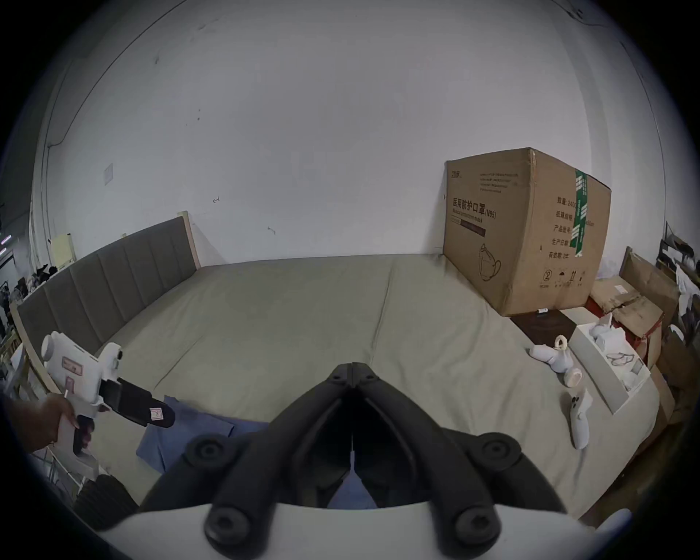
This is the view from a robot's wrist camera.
Question: How far from the camera would you say point column 495, row 213 is? Reply in plain English.
Answer: The distance between the camera and point column 495, row 213 comes out to 544 millimeters.

Question: Range to point column 249, row 317? Reply in plain English.
Answer: From the viewpoint of this photo, point column 249, row 317 is 597 millimeters away.

Question: Find the real distance, not the image one, between point column 264, row 146 and point column 257, row 402. Reply in plain English.
Answer: The estimated distance from point column 257, row 402 to point column 264, row 146 is 1103 millimeters.

